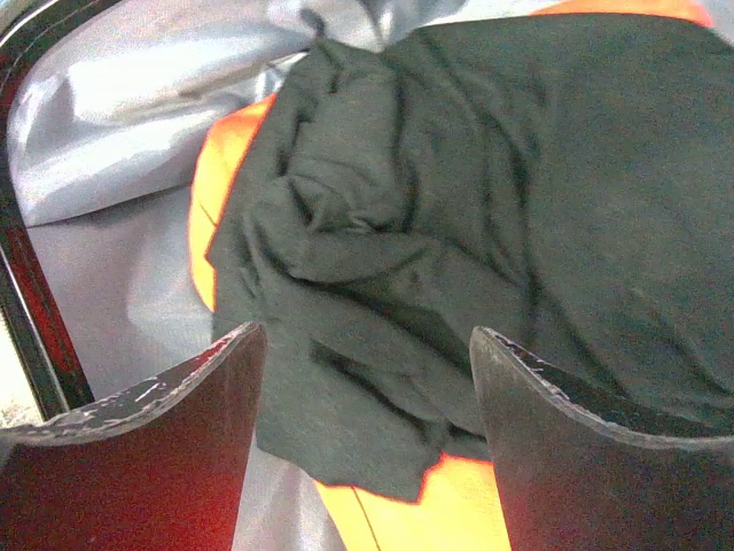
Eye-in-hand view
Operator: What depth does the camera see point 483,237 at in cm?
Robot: ~19.4 centimetres
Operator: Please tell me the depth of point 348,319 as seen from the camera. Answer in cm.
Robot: ~19.0 centimetres
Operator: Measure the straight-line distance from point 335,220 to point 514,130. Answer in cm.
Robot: ~9.0 centimetres
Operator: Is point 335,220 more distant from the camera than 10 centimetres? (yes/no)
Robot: Yes
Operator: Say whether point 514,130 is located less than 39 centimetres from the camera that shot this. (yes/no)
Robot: Yes
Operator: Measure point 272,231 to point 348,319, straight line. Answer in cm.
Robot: ~4.9 centimetres
